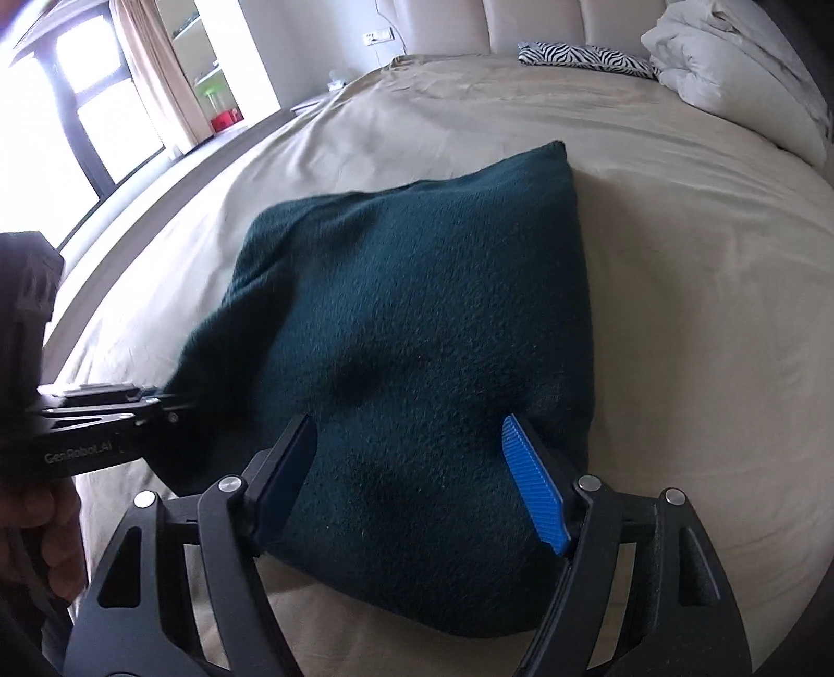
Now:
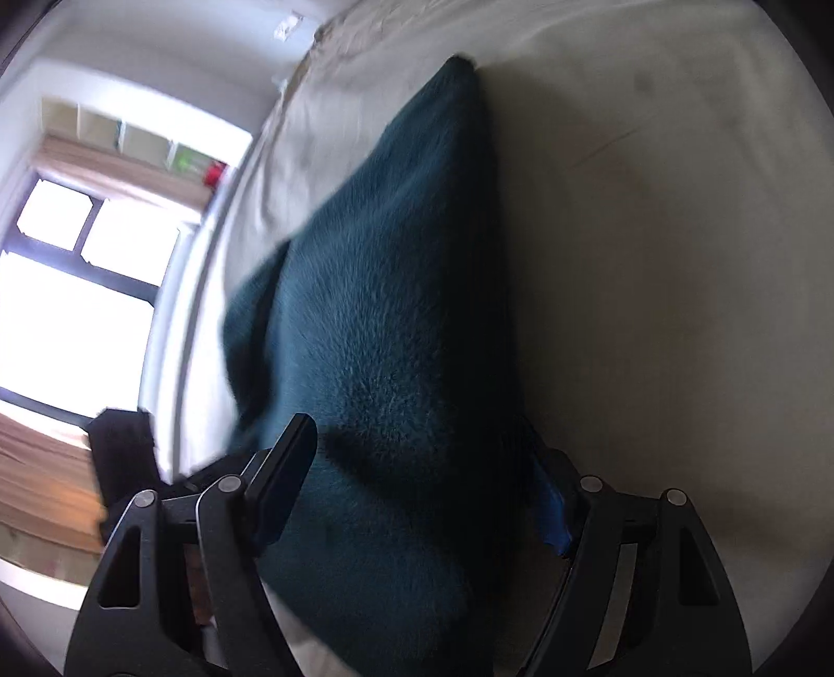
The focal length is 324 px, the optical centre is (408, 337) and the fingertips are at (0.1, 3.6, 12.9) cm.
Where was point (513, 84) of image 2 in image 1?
[591, 189]
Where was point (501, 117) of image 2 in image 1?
[581, 205]
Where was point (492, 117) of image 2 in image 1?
[577, 202]
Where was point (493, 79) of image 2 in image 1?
[578, 178]
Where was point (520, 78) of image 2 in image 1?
[597, 188]
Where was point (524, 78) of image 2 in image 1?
[599, 189]
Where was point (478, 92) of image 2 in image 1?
[571, 178]
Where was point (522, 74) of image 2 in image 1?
[598, 186]
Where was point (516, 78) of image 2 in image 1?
[594, 186]
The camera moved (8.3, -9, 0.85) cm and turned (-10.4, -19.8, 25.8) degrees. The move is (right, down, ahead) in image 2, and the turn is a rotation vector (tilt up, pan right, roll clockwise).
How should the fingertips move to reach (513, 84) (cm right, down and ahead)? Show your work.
Match in image 1: (591, 189)
Lens distortion: too large to triangulate
Depth ≈ 14.2 cm
Right of the camera ≈ 6.3 cm
Down from the camera ≈ -15.2 cm
From the fingertips = (right, down, depth) − fingertips = (6.3, -15.2, 14.2) − (0.1, 3.6, 12.9) = (6.2, -18.8, 1.3) cm
Between the fingers? no
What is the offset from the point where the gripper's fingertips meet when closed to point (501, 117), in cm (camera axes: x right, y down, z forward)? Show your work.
Match in image 1: (581, 205)
Lens distortion: too large to triangulate
Depth ≈ 14.3 cm
Right of the camera ≈ 5.1 cm
Down from the camera ≈ -12.1 cm
From the fingertips = (right, down, depth) − fingertips = (5.1, -12.1, 14.3) − (0.1, 3.6, 12.9) = (5.0, -15.7, 1.4) cm
Between the fingers? no
